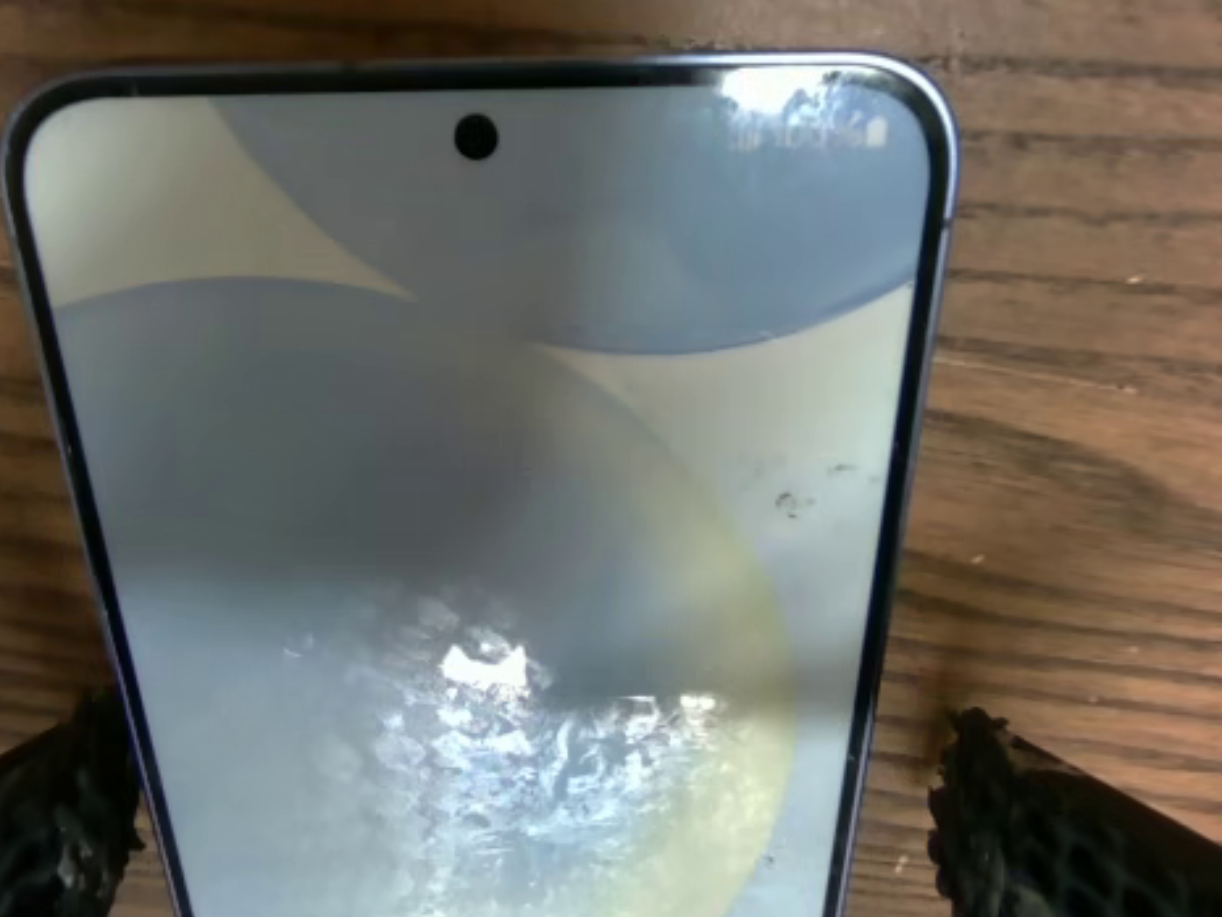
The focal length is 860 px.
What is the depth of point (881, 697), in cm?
9.6
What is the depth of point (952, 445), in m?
0.085
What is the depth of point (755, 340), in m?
0.077
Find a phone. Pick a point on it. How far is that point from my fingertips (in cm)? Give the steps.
Where the fingertips would meet: at (538, 763), depth ≈ 9.5 cm
Phone: at (482, 316), depth ≈ 7.6 cm
Forward = object depth − fingertip depth = 7.6 − 9.5 = -1.9 cm
Right of the fingertips ≈ -0.5 cm
Down from the fingertips ≈ -4.7 cm
Distance = √(forward² + right² + down²) = √((-1.9)² + (-0.5)² + (-4.7)²) = 5.1 cm
